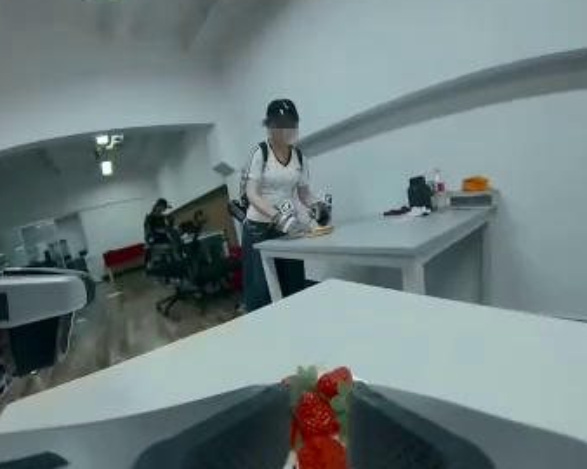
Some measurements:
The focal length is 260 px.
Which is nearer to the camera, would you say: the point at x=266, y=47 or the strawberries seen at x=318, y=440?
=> the strawberries seen at x=318, y=440
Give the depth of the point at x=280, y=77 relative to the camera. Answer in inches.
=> 89.8 inches
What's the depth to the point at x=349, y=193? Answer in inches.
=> 84.0 inches
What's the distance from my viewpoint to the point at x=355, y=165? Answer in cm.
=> 202.5 centimeters
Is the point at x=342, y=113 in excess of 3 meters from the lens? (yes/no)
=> no
